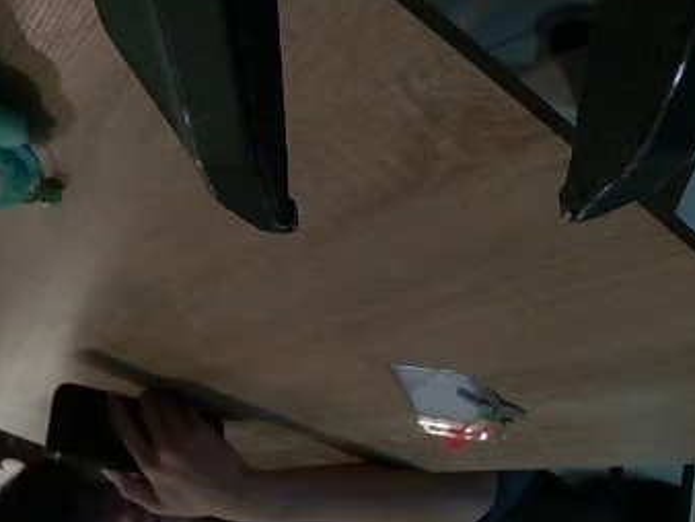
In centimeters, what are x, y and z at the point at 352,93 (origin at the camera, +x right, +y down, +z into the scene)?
(0.2, -5.6, 28.3)

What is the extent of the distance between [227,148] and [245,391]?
1.888ft

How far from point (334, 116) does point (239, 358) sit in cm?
31.2

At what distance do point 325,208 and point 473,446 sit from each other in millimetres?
346

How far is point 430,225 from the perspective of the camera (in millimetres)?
347

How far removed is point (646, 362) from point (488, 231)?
14.0cm

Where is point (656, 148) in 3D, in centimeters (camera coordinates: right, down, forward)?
(3.2, -1.2, 8.6)

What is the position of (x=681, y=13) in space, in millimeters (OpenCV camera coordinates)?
(29, -22, 74)

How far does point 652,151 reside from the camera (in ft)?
0.28

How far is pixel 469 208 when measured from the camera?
0.33 meters

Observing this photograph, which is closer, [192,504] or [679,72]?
[679,72]

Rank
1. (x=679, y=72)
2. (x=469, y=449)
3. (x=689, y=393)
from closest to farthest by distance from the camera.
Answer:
(x=679, y=72) → (x=689, y=393) → (x=469, y=449)

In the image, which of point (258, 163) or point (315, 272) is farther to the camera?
point (315, 272)

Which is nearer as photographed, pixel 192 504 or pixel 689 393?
pixel 689 393

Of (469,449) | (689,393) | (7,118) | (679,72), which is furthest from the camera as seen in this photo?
(469,449)

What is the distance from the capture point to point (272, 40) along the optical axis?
0.08 m

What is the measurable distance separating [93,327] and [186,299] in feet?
0.45

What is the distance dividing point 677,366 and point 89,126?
30.1 centimetres

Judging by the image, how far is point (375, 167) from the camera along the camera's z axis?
0.32 meters

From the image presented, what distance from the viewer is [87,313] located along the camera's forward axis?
57.1 centimetres

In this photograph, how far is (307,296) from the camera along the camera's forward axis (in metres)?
0.45

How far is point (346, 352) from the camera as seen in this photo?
0.51m

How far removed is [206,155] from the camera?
87 millimetres
